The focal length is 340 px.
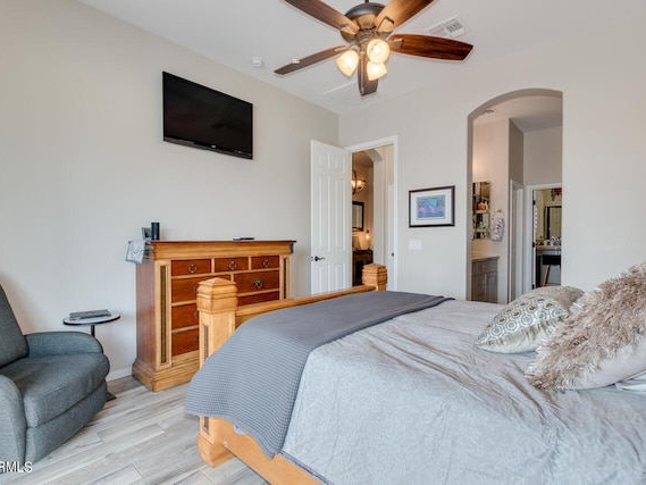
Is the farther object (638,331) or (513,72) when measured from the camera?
(513,72)

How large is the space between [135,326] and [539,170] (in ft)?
19.7

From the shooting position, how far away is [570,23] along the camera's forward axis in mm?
2821

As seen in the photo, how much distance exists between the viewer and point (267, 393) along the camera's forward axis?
1.30 metres

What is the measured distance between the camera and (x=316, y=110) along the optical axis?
4425 millimetres

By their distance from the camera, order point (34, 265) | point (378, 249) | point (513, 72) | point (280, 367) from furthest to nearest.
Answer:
1. point (378, 249)
2. point (513, 72)
3. point (34, 265)
4. point (280, 367)

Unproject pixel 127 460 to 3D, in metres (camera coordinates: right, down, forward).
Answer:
(-1.00, 1.12, 1.74)

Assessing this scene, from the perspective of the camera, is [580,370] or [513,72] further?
[513,72]

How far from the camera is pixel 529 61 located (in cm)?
322

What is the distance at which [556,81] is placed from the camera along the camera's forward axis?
309cm

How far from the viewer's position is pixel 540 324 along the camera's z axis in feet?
4.02

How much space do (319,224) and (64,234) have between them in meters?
2.51

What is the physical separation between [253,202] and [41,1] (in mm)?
2223

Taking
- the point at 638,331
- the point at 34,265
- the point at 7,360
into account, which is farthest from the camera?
the point at 34,265

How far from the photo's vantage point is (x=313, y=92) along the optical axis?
4.06 metres

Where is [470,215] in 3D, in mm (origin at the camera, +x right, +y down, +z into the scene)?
(1561, -289, 3689)

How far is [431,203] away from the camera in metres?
3.82

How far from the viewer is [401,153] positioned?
408 centimetres

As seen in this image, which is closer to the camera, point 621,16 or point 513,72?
point 621,16

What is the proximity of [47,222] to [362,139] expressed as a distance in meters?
3.46

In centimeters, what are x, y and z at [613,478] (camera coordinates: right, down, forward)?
(59, 48, 72)

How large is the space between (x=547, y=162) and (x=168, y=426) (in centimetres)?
610

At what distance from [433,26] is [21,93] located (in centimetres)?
306
